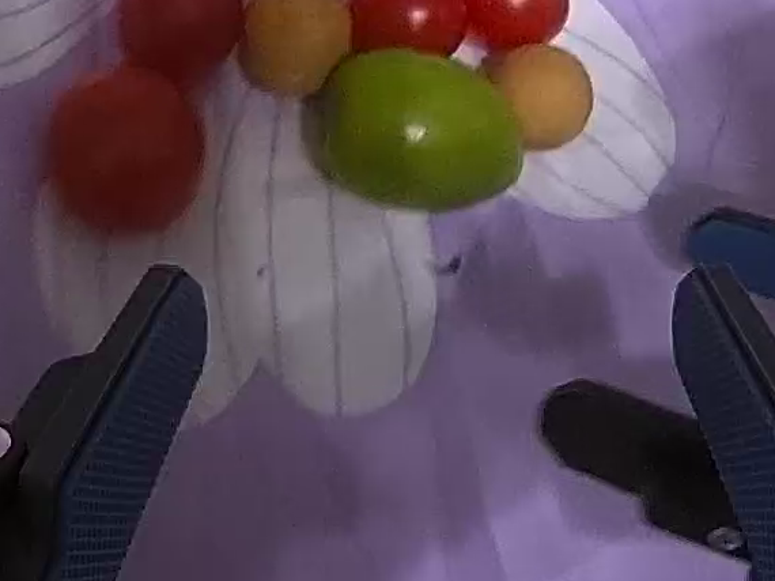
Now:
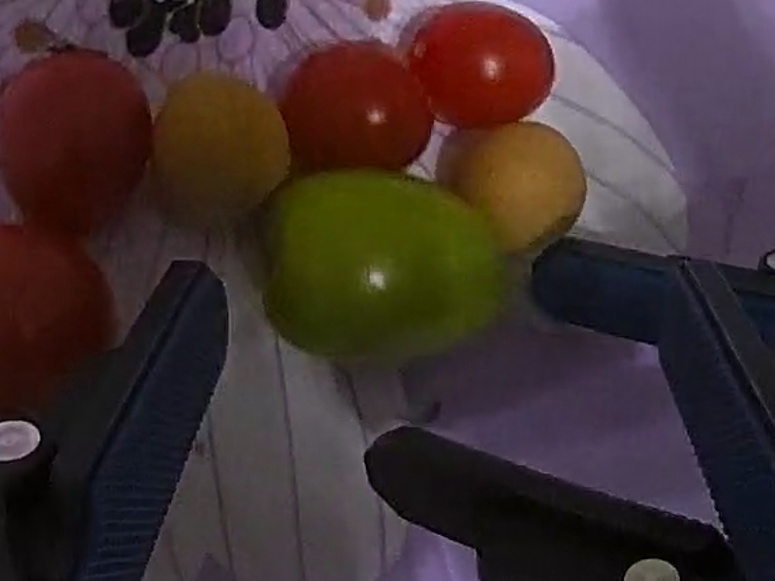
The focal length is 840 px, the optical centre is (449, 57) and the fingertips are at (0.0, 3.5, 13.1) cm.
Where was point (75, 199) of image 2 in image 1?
[180, 60]
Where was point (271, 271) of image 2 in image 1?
[328, 130]
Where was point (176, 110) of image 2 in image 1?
out of view
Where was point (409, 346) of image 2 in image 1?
[437, 201]
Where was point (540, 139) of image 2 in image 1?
[556, 59]
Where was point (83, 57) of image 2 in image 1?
out of view
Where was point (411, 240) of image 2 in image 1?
[447, 109]
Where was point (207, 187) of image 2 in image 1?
[284, 61]
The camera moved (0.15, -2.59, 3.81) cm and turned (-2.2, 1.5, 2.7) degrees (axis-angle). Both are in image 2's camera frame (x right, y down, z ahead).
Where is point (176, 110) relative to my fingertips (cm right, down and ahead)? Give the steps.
In image 1: out of view, so can't triangulate
Depth by eye ≈ 13.1 cm
Right of the camera ≈ -4.4 cm
Down from the camera ≈ 0.9 cm
From the fingertips = (right, down, depth) − fingertips = (-4.4, 0.9, 13.1) − (0.0, 3.5, 13.1) = (-4.4, -2.6, 0.0) cm
Would the fingertips close on that exact spot? no
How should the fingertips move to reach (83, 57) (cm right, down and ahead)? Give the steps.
In image 1: out of view, so can't triangulate
Depth by eye ≈ 12.9 cm
Right of the camera ≈ -6.0 cm
Down from the camera ≈ 0.0 cm
From the fingertips = (right, down, depth) − fingertips = (-6.0, 0.0, 12.9) − (0.0, 3.5, 13.1) = (-6.0, -3.5, -0.2) cm
Would the fingertips close on that exact spot? no
